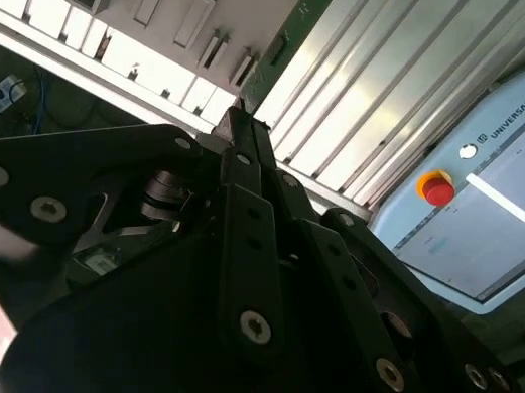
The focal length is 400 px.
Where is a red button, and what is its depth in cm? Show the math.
Position in the image: (438, 191)
Opposite edges: (427, 181), (448, 202)
Size in the image = sqrt((448 - 427)**2 + (202 - 181)**2) = 30 px
Real size ~ 3.1 cm
Depth = focal length * real size / size in the image = 400 * 3.1 / 30 = 41.3 cm
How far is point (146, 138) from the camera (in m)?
0.110
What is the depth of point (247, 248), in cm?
8.2
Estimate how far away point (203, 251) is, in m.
0.086
